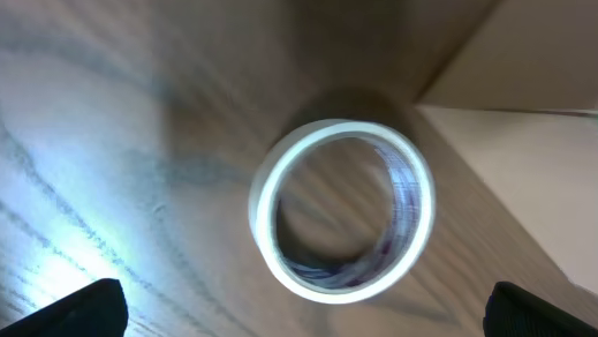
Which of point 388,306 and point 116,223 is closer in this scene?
point 116,223

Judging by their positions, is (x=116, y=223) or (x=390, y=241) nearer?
(x=116, y=223)

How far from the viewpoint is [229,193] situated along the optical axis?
0.605 ft

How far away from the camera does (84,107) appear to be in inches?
6.27

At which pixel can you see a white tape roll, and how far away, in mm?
(334, 287), 195 mm

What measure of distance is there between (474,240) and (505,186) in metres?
0.04

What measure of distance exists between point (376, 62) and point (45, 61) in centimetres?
14.9

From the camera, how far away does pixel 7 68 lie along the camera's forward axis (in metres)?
0.15

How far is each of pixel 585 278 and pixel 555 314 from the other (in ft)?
0.72

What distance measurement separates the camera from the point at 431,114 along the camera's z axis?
200mm

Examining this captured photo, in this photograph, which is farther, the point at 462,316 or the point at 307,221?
the point at 462,316

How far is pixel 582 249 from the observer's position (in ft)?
0.69

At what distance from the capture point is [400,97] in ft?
0.66

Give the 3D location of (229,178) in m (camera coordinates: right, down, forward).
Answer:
(-0.034, 0.005, 0.183)

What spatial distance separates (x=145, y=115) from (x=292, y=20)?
80 mm

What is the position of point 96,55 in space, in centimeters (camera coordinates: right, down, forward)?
(-8.5, -4.7, 15.6)

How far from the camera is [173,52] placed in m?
0.17

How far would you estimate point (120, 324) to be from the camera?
96 millimetres
